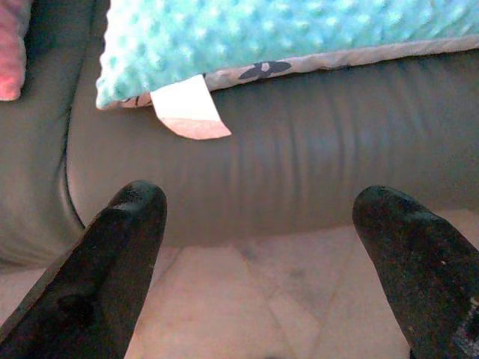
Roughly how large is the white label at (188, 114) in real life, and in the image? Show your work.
Real span: about 4.9 cm
Edge pixels: (173, 84), (201, 139)
Span in pixels = sqrt((201 - 173)^2 + (139 - 84)^2) = 62 px
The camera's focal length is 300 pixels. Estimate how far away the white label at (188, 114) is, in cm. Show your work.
Distance from the camera = focal length * real span / span in pixels = 300 * 4.9 / 62 = 23.7 cm
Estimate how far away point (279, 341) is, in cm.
59.1
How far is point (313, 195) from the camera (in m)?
0.291
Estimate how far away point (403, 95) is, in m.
0.274
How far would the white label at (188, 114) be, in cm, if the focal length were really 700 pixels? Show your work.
Distance from the camera = focal length * real span / span in pixels = 700 * 4.9 / 62 = 55.3 cm
